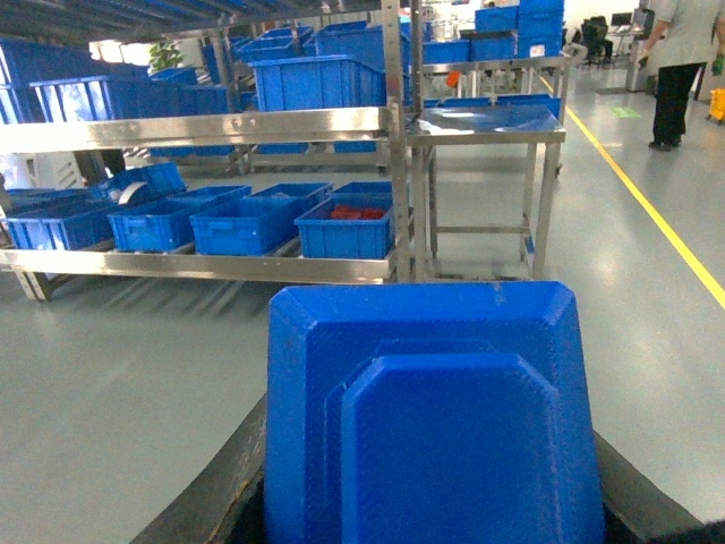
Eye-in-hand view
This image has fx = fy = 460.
the surface at (24, 260) depth (from camera) ... 2128 mm
straight-line distance the surface at (474, 525) to the surface at (525, 407) ... 19 mm
distance from camera to the surface at (16, 240) ... 2113 mm
the surface at (474, 525) depth from viewpoint ... 64 mm
estimated depth of the surface at (468, 477) ... 64 mm
